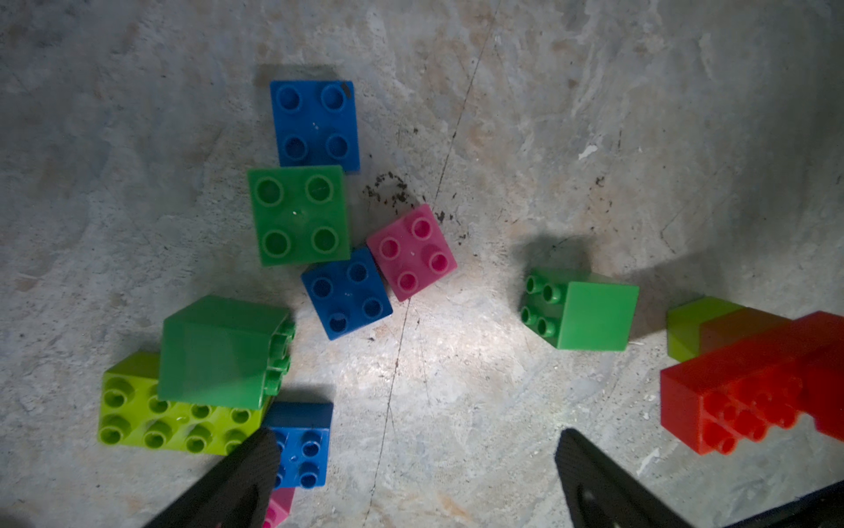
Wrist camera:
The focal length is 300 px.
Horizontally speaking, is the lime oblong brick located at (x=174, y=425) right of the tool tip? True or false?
False.
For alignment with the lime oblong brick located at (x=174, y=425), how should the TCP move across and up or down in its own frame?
Left by 0.108 m; down by 0.030 m.
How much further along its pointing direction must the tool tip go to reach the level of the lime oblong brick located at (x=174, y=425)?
0.026 m.
